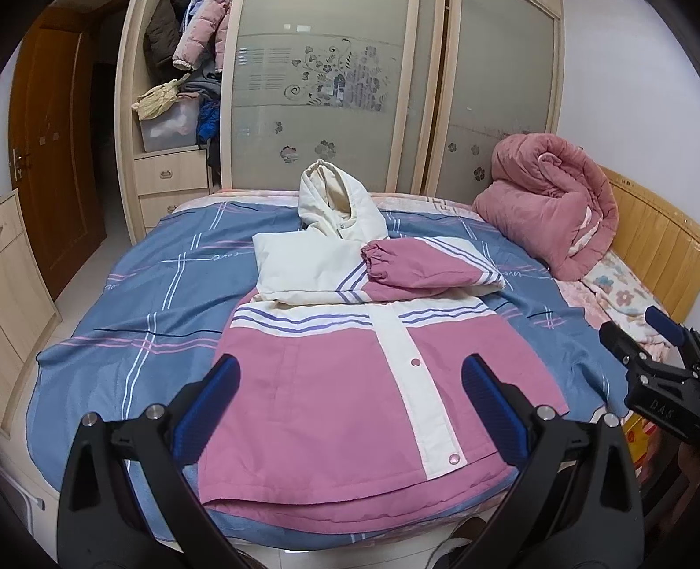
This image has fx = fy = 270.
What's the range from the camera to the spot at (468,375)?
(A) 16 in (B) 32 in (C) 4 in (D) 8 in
C
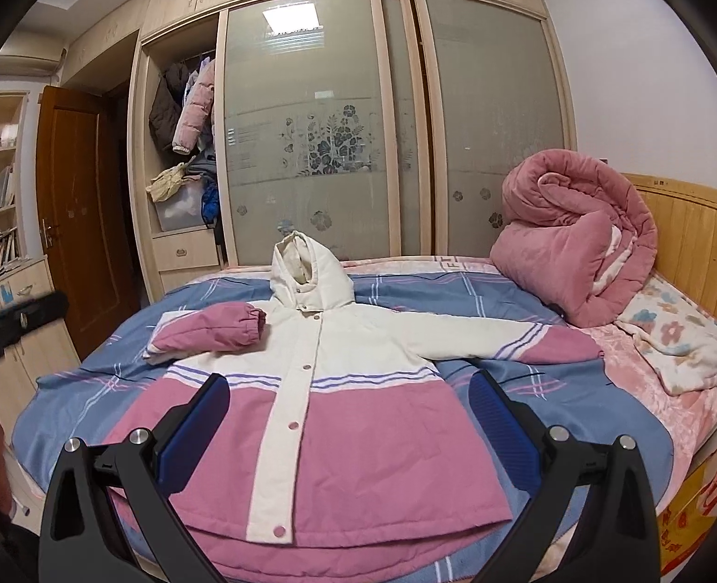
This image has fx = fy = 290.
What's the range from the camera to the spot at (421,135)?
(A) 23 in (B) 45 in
B
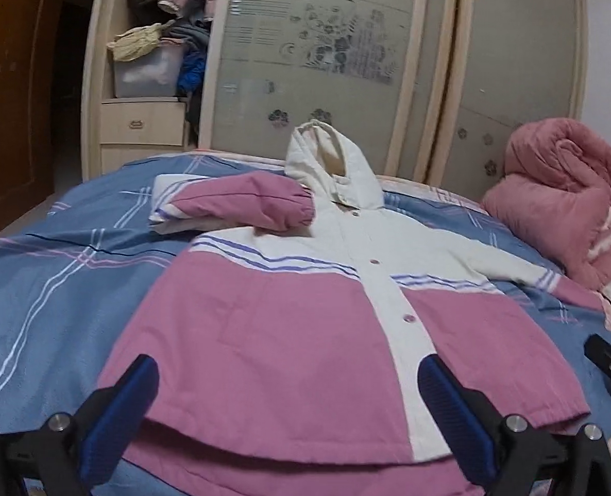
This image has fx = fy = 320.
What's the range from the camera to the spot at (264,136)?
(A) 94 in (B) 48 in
B
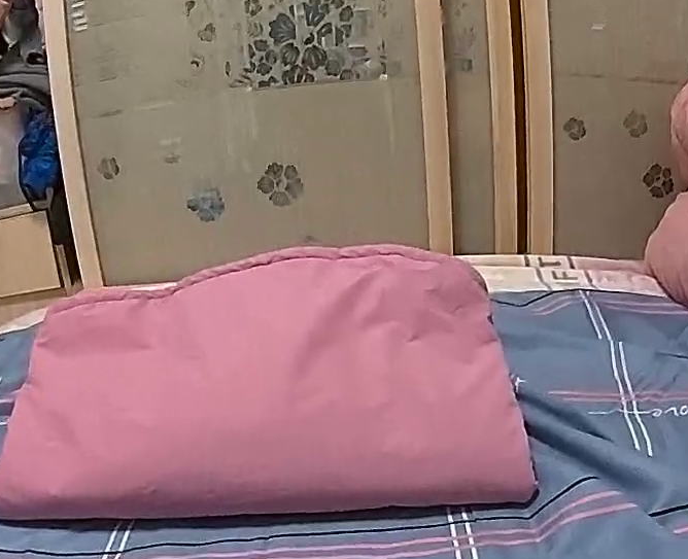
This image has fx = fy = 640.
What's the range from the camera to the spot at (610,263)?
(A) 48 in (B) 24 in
A
